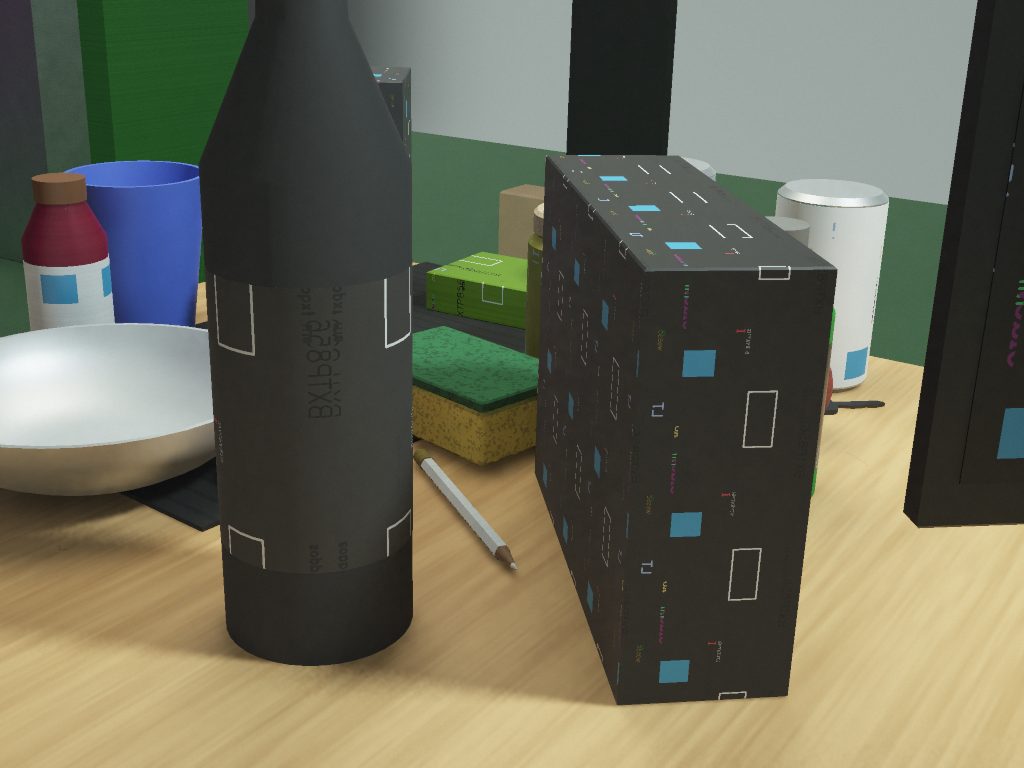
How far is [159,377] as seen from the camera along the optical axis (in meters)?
0.716

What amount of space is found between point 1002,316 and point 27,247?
1.986 feet

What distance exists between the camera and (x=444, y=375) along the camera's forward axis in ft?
2.242

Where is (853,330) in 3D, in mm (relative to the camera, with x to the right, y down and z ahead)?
(207, -32, 769)

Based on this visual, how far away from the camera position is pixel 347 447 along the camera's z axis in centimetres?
45.9

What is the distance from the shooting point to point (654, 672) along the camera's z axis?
1.519 feet

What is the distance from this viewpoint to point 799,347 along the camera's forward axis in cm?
42.5

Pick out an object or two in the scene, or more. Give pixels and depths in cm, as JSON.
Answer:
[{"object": "pencil", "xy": [464, 508], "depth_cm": 60.3}, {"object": "bottle", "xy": [65, 256], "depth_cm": 74.0}]

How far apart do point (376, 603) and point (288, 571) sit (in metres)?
0.038

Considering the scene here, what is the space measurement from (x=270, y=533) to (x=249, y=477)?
0.074ft

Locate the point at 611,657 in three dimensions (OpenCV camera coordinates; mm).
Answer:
(37, 102, 473)

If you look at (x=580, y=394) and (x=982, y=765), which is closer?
(x=982, y=765)

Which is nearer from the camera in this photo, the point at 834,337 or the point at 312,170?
the point at 312,170

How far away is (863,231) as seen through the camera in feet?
2.450

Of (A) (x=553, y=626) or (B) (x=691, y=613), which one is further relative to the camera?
(A) (x=553, y=626)

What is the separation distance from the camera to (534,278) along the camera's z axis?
2.471ft

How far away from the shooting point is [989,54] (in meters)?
0.267

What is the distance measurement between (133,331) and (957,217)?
542 millimetres
